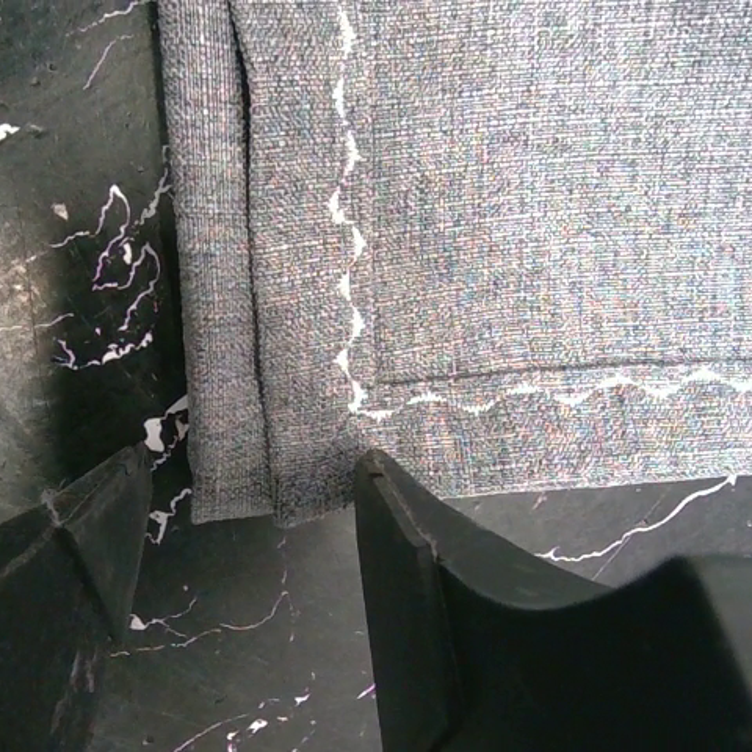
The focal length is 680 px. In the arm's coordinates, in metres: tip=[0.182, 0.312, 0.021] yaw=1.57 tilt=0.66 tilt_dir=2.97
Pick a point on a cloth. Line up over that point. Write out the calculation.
Cloth: at (561, 215)
Going straight down, the gripper lands at: (247, 463)
Offset right in the image ≈ 0.071 m
Offset up in the image ≈ 0.052 m
Image right, in the arm's axes = (cos(yaw), sin(yaw)) = (cos(1.57), sin(1.57)) = (0.001, 1.000)
Image up, in the arm's axes = (-sin(yaw), cos(yaw)) = (-1.000, 0.001)
Move = offset right * image right + offset up * image up = 0.071 * (0.001, 1.000) + 0.052 * (-1.000, 0.001) = (-0.052, 0.071) m
Goal = tip + move = (0.182, 0.312) + (-0.052, 0.071) = (0.130, 0.383) m
Distance to move = sqrt((-0.052)^2 + 0.071^2) = 0.088 m
Lined up before moving (within 0.02 m)? 0.088 >= 0.02, so no
